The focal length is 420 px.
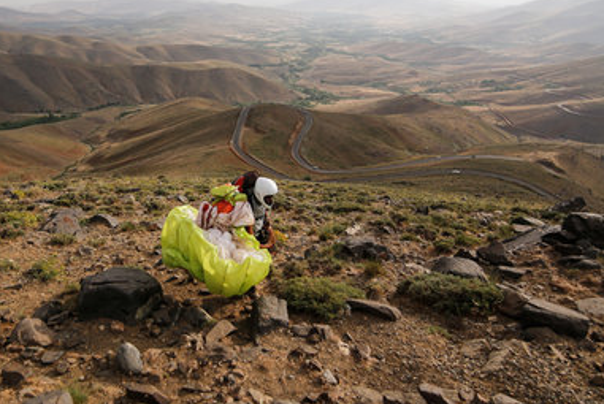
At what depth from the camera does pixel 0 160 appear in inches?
2484

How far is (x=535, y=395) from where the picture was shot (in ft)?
20.8

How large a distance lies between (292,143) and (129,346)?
6369cm

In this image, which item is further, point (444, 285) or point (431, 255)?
point (431, 255)

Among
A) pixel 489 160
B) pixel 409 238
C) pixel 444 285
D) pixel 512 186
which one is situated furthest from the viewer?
pixel 489 160

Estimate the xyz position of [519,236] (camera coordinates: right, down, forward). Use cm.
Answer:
(618, 100, 1346)

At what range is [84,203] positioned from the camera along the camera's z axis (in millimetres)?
14394

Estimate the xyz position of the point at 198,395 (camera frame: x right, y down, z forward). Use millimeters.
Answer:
(-1427, 2619, 5543)

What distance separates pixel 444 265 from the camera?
33.4ft

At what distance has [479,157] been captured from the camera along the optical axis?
2468 inches

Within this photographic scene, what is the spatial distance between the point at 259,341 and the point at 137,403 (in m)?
2.22

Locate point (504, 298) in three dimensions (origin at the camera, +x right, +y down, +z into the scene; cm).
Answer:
(368, 180, 857)

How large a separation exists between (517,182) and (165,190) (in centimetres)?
4346

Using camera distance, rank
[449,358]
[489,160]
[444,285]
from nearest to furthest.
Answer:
[449,358] < [444,285] < [489,160]

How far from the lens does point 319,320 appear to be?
784 cm

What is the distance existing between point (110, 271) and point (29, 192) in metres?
11.7

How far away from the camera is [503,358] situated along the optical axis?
23.0 ft

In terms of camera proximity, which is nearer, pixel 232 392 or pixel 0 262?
pixel 232 392

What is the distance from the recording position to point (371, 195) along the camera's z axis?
2464 cm

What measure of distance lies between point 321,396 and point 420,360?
6.39 ft

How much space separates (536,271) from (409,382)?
596 cm

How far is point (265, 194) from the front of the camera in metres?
8.04
